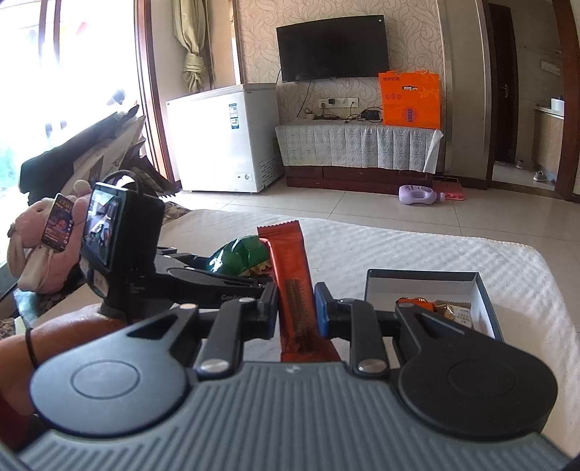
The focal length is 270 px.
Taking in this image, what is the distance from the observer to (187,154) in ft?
7.063

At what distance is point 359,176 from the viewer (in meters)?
1.900

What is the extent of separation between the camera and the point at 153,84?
196.1 centimetres

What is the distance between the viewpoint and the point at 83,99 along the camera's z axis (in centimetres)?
147.1

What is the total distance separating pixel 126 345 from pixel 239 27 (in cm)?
278.5

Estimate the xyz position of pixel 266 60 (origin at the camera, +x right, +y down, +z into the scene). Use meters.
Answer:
(-0.252, -1.473, 2.137)

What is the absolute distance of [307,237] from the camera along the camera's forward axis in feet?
1.784

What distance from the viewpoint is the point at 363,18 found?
159.2cm

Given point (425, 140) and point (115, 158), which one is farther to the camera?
point (425, 140)

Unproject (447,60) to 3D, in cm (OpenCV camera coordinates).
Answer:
(117.0, -123.4, 153.7)

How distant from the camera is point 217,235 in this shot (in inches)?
23.24

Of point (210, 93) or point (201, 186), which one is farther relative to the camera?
point (201, 186)

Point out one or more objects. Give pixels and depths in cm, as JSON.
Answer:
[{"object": "slim red-orange snack bar wrapper", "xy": [291, 283], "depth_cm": 12.1}]

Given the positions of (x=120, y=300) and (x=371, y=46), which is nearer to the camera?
(x=120, y=300)

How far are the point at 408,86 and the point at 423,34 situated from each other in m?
0.671

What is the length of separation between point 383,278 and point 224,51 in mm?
2649

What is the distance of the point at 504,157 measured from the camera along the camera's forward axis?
2.552 metres

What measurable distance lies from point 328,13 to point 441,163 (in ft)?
5.140
